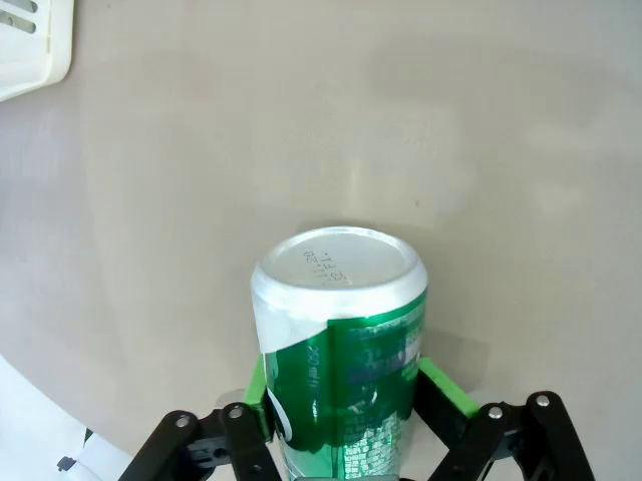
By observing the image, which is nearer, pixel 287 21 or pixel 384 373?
pixel 384 373

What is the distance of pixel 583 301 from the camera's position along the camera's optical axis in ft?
0.365

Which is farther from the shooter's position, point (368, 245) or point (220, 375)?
point (220, 375)

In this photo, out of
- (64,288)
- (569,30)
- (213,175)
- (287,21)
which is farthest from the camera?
(64,288)

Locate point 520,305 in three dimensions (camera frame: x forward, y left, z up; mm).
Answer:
(121, -76, -22)

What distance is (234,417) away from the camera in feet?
0.311

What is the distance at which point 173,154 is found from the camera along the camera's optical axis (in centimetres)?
14.8

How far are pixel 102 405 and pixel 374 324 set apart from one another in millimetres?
317

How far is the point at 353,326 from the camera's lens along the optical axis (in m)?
0.086

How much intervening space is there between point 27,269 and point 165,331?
17.5 centimetres

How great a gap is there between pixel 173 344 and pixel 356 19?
0.621 feet

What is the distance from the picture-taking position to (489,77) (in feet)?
0.322

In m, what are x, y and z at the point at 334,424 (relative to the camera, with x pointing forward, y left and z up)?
(0.093, -0.004, -0.050)

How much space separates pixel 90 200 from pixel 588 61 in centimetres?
24.2

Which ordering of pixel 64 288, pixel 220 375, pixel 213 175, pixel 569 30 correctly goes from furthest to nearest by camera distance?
1. pixel 64 288
2. pixel 220 375
3. pixel 213 175
4. pixel 569 30

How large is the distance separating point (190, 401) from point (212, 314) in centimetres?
8.4

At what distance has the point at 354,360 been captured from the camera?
0.088 metres

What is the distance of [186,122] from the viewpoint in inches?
5.51

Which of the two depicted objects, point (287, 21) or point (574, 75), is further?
point (287, 21)

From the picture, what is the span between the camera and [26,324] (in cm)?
28.9

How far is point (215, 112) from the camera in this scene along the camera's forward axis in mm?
134

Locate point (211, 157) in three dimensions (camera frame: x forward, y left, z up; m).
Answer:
(0.142, 0.045, 0.037)

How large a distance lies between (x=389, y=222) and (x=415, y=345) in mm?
47
